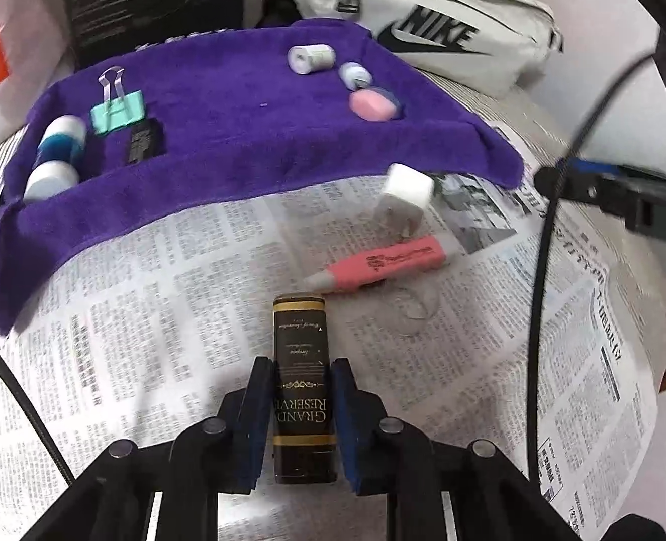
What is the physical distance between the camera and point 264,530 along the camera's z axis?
8.8 centimetres

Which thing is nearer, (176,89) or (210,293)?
(210,293)

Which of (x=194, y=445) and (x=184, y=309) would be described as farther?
(x=184, y=309)

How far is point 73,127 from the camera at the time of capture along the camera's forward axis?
0.14 meters

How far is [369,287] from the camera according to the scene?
155mm

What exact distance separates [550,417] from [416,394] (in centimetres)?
9.6

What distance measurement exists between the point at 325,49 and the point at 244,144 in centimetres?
18.2

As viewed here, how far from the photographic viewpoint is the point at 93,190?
0.11 metres

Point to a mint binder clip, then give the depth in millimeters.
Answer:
(117, 111), 172 millimeters

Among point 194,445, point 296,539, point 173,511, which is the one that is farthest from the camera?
point 296,539

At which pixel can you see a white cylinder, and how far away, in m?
(311,58), 0.233 m

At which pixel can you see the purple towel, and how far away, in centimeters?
[230, 106], 20.7 centimeters

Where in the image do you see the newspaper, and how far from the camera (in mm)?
(155, 292), 133 mm

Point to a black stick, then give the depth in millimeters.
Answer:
(143,141), 160 millimeters

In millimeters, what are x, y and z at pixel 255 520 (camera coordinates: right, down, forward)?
(-28, 98, 89)

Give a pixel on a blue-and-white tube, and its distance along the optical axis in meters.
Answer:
(55, 156), 0.120 meters

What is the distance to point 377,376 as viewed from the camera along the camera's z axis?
0.13 metres

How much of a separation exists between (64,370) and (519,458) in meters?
0.24

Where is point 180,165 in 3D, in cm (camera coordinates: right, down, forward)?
(-7.2, -5.2, 12.9)

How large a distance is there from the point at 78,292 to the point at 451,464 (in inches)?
7.14

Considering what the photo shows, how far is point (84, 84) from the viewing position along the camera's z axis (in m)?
0.18

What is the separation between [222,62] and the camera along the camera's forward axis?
9.41 inches

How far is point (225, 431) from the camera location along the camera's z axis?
0.231 feet
